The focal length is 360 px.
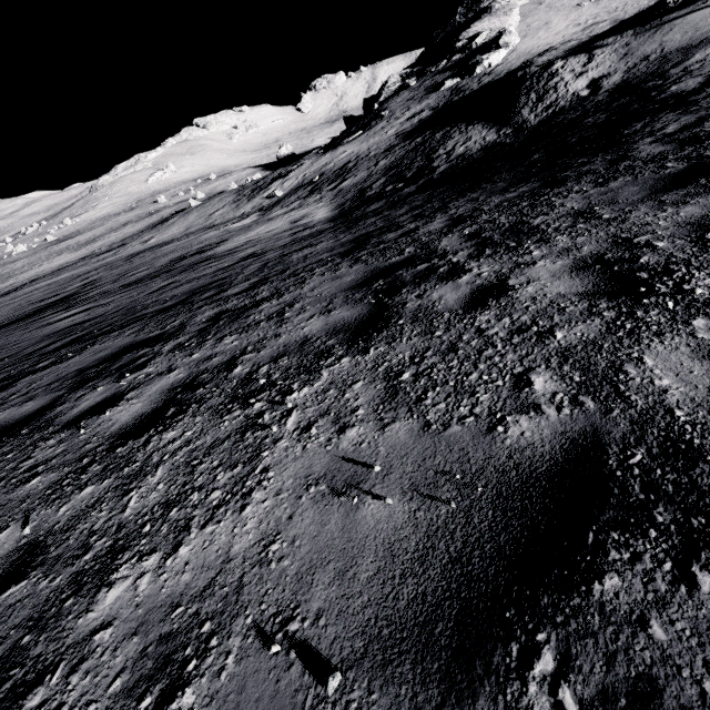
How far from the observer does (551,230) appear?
4.47m

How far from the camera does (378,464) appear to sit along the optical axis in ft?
6.29

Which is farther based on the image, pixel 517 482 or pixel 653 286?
pixel 653 286

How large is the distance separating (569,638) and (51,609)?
223cm

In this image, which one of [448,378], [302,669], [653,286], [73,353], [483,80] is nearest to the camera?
[302,669]

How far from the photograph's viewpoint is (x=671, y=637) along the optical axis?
1.01 meters

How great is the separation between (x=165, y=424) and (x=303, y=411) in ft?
4.28

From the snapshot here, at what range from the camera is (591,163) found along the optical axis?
724 cm

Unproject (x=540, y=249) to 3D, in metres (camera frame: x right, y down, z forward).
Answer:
(2.10, -1.20, 4.01)

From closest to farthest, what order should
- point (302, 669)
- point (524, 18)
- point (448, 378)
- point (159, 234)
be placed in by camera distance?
point (302, 669) < point (448, 378) < point (159, 234) < point (524, 18)

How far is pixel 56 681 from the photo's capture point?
1.41 meters

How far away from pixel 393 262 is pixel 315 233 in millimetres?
9279

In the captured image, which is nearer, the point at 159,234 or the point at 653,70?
the point at 653,70

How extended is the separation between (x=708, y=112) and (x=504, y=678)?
11554 millimetres

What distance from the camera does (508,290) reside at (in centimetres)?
333

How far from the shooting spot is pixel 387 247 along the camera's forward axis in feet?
20.9

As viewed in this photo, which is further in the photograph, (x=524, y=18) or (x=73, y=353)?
(x=524, y=18)

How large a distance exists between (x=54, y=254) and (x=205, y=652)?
70.8 meters

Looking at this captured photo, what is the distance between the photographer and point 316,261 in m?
7.41

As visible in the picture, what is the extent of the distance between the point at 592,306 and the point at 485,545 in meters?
2.10

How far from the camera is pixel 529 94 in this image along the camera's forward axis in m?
19.5

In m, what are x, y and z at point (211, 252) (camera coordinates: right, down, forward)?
(-6.92, -4.94, 17.09)

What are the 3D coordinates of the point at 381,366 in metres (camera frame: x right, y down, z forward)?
(0.21, 0.09, 2.80)
